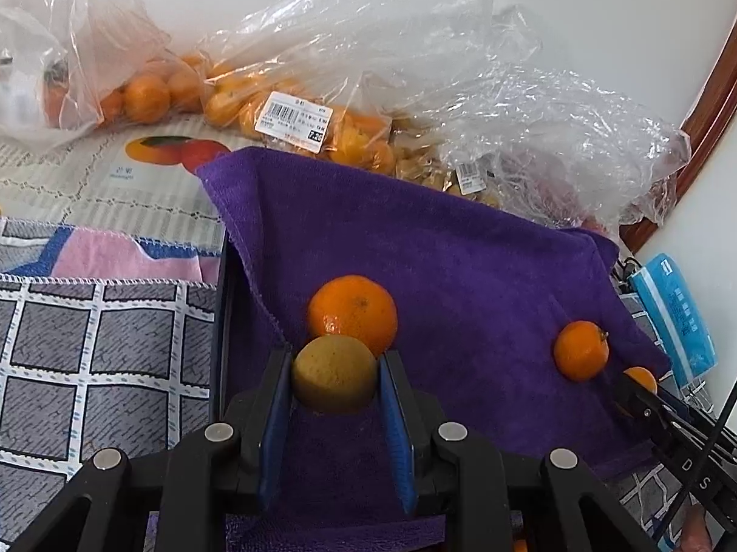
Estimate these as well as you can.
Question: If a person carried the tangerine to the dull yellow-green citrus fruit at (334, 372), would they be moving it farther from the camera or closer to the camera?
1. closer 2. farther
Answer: 1

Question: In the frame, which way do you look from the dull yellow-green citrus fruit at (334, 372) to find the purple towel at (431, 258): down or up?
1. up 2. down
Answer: 1

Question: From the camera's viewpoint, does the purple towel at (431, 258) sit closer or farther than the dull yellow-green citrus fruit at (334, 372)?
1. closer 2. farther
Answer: 2

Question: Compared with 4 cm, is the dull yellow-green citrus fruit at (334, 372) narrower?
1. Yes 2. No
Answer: 1

